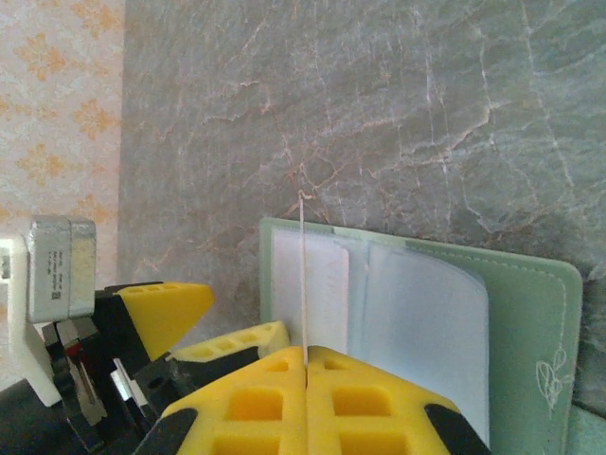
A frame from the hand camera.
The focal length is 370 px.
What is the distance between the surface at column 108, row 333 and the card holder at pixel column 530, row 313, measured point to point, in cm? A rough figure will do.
23 centimetres

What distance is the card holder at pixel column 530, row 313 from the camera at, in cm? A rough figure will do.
11 centimetres

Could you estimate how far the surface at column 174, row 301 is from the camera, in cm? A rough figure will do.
26 centimetres

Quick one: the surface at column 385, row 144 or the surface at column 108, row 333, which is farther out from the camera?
the surface at column 108, row 333

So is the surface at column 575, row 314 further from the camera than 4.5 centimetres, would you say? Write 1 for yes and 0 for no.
1

